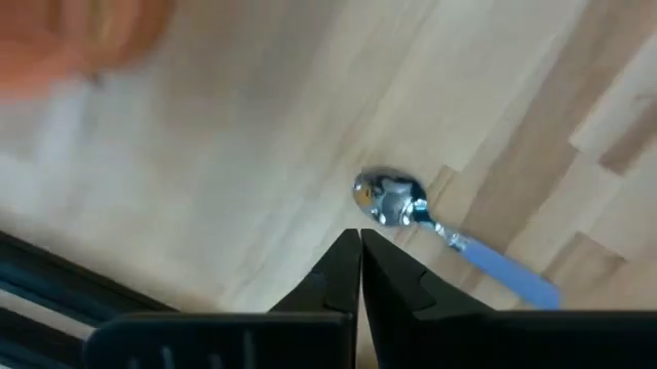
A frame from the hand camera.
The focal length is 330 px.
To line the gripper up with the purple handle along the image's horizontal axis, should it move left or right?

Right.

what move in the camera's directions, left/right, up/down and forward/back, gets the silver spoon at [388, 193] to where the purple handle at [524, 282] is?

9.4 cm to the right / 6.0 cm down / 2.4 cm forward.

